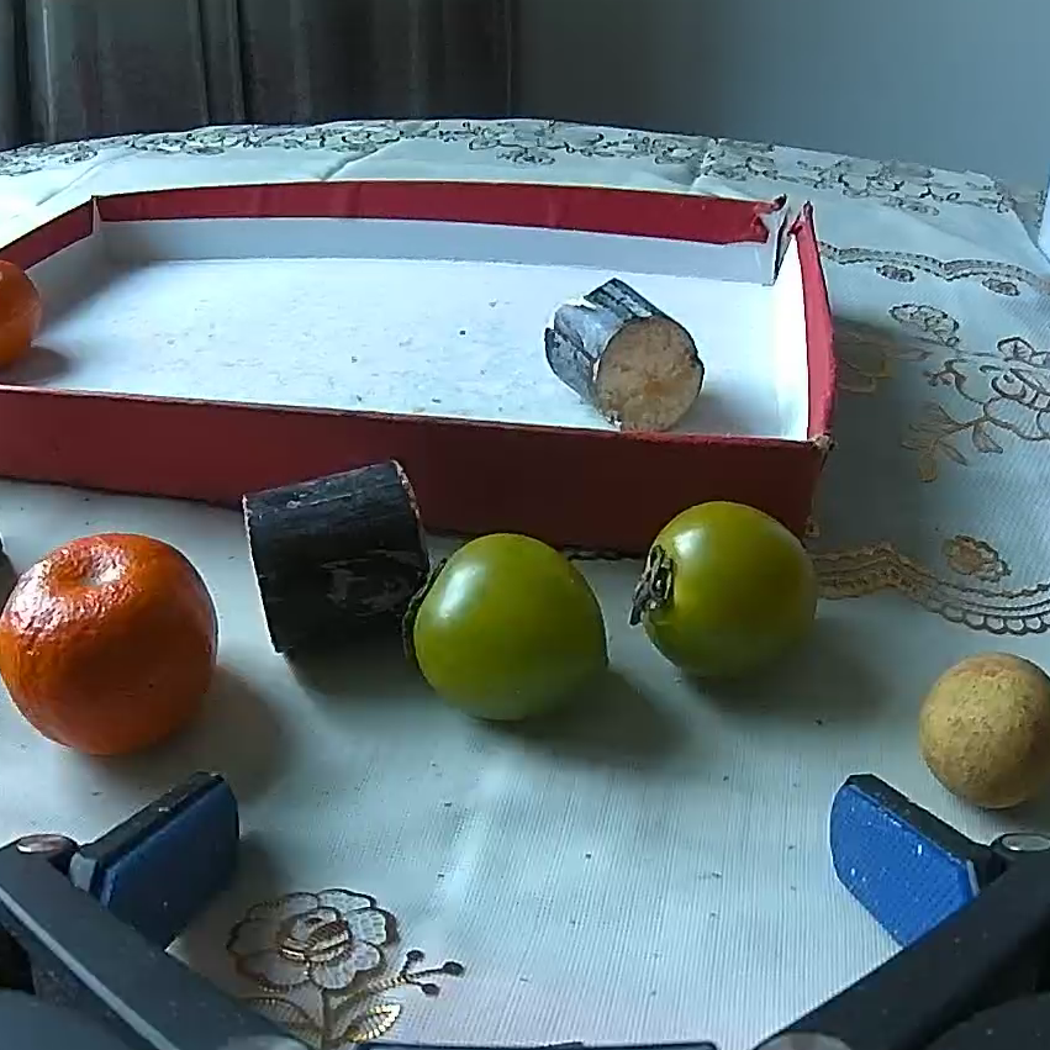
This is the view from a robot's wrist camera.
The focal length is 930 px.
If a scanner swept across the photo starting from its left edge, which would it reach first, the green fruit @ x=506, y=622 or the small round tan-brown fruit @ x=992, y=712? the green fruit
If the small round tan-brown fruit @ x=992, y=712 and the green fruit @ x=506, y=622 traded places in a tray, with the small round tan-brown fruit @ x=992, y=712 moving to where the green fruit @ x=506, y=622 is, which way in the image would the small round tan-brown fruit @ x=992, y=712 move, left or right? left
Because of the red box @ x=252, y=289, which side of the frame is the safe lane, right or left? right
